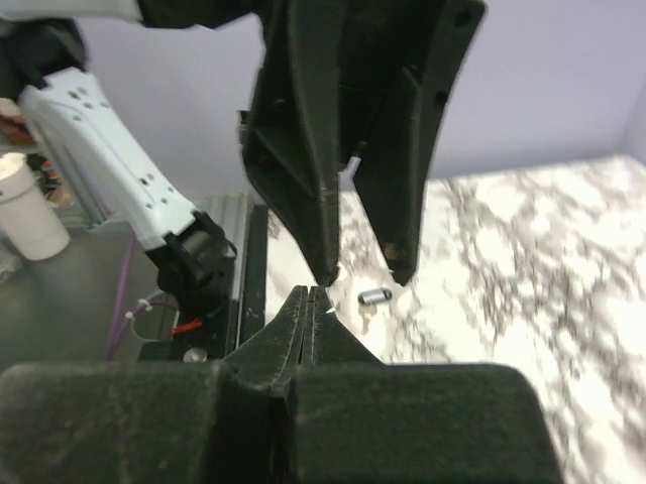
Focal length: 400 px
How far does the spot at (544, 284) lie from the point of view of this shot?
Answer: 0.544 metres
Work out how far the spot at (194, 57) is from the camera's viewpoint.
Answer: 0.627 metres
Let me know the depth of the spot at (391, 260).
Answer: 0.183 metres
